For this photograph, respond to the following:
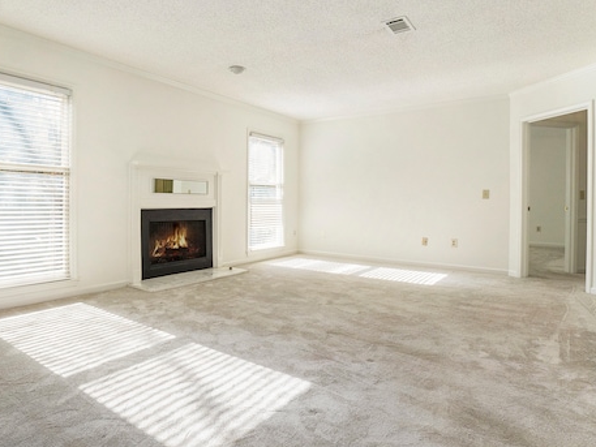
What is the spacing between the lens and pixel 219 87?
5.02 metres

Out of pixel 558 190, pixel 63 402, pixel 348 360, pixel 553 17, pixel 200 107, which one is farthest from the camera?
pixel 558 190

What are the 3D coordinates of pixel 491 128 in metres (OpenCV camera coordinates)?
(2.71, -1.36, 5.47)

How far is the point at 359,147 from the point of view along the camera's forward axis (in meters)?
6.61

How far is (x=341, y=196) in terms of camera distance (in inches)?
269

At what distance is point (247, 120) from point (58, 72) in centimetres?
285

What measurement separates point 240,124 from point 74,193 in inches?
109

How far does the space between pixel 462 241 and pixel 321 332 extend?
3659 mm

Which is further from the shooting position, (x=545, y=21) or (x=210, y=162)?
(x=210, y=162)

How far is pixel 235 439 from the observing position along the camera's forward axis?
1.61m

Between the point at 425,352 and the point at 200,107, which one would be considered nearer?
the point at 425,352

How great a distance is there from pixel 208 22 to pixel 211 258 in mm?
3267

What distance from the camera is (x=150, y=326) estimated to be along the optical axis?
2980 mm

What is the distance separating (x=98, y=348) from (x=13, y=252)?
163cm

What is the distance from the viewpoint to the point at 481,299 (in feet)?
13.4

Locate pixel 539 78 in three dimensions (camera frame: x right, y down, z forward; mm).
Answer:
(2913, -1767, 4703)

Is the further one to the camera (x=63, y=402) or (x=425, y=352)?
(x=425, y=352)

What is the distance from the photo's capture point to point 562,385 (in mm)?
2207

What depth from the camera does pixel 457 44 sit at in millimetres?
3652

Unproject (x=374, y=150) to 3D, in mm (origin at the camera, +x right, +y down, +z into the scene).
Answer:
(1288, -1250, 6457)

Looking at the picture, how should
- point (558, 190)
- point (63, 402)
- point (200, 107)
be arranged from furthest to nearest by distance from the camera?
point (558, 190)
point (200, 107)
point (63, 402)

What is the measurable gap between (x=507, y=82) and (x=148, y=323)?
4966 mm

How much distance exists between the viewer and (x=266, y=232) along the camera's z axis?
6630 millimetres
